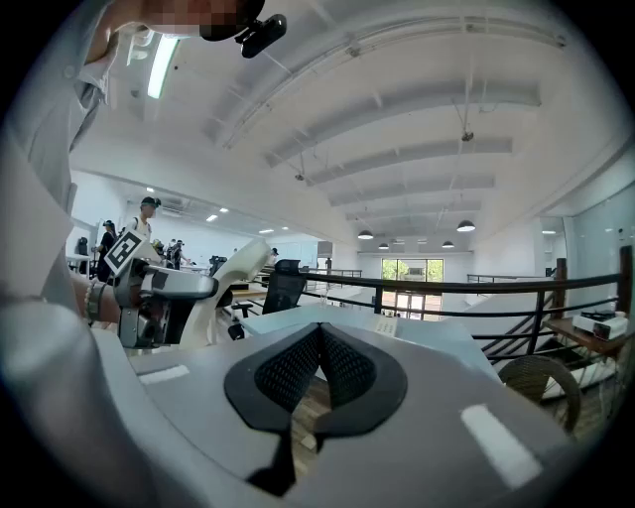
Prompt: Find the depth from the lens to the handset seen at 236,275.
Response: 19 cm

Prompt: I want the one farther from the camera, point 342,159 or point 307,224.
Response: Point 307,224

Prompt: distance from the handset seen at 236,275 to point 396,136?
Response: 387 cm

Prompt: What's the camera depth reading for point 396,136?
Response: 253 cm

